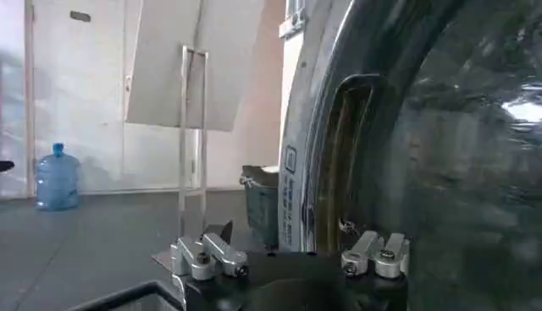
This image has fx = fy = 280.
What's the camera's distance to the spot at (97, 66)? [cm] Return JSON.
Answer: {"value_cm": 268.2}
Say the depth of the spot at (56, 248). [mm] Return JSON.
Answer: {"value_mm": 1456}
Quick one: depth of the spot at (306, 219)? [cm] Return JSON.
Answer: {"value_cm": 23.4}
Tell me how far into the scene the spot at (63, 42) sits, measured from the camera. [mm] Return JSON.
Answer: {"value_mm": 2543}
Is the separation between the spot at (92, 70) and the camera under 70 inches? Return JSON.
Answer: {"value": false}
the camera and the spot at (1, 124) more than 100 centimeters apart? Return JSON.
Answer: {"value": true}
